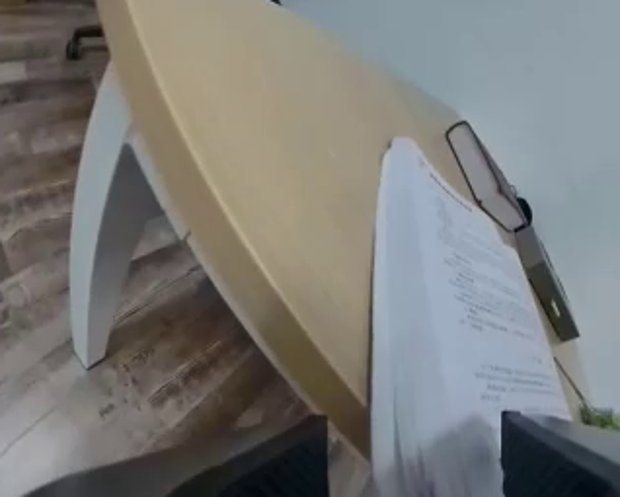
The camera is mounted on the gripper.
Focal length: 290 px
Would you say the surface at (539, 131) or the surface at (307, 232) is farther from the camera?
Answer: The surface at (539, 131).
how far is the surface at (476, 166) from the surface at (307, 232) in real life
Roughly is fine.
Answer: 16 inches.
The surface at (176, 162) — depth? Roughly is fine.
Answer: 4 inches.
